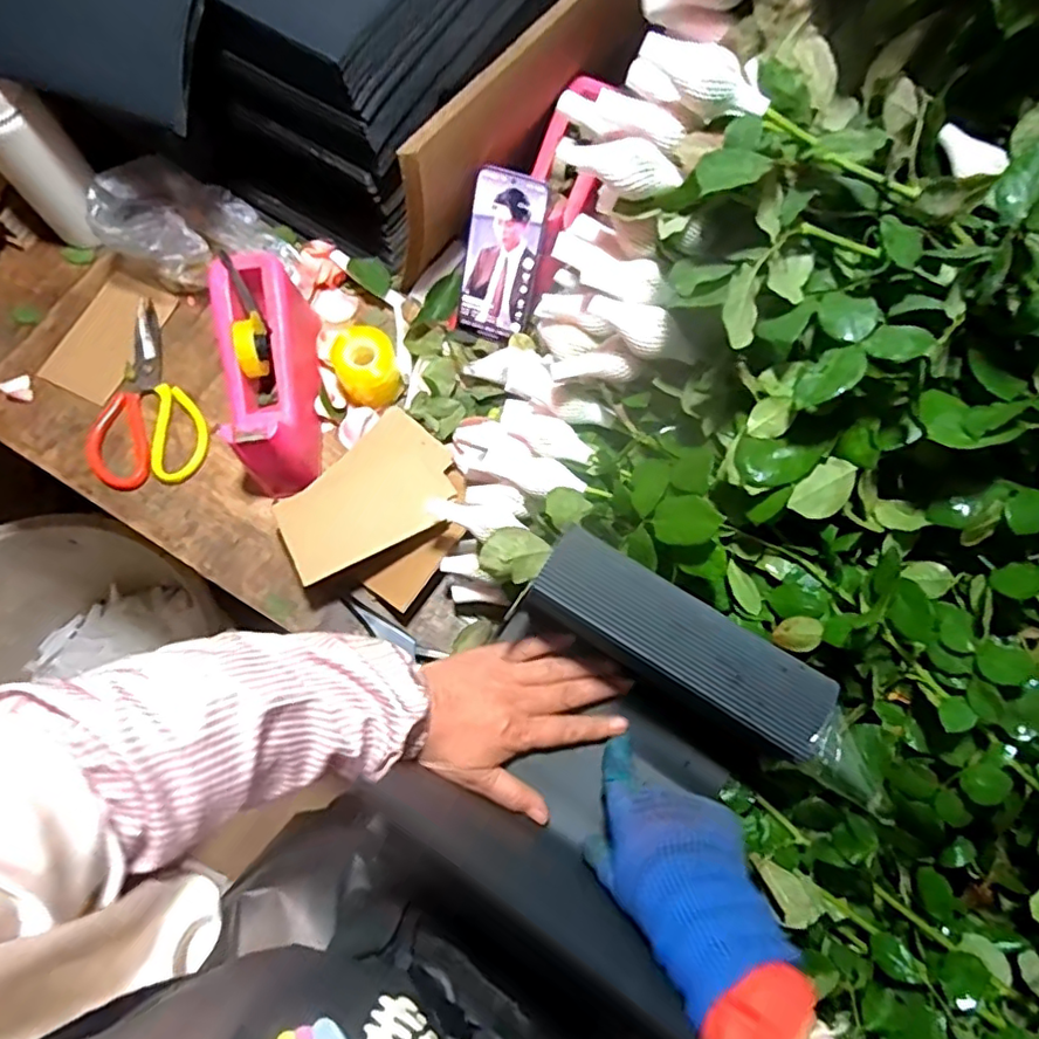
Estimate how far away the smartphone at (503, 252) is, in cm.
65.8
